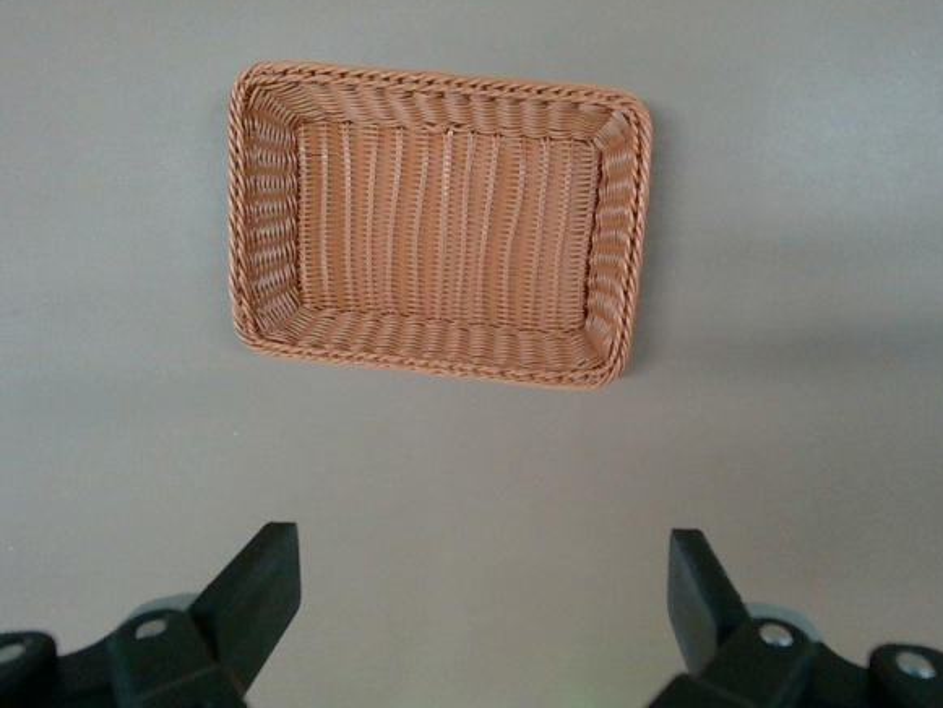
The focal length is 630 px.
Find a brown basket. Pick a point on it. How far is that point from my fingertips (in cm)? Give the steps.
Where the fingertips would meet: pixel (485, 563), depth: about 16.4 cm
Brown basket: pixel (430, 221), depth: about 57.6 cm
Forward = object depth - fingertip depth = 57.6 - 16.4 = 41.2 cm
Right of the fingertips: about -7.5 cm
Down from the fingertips: about -15.7 cm
Distance = sqrt(forward^2 + right^2 + down^2) = sqrt(41.2^2 + (-7.5)^2 + (-15.7)^2) = 44.7 cm
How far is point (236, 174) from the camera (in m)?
0.524
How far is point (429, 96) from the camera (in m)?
0.514
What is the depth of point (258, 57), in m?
0.560
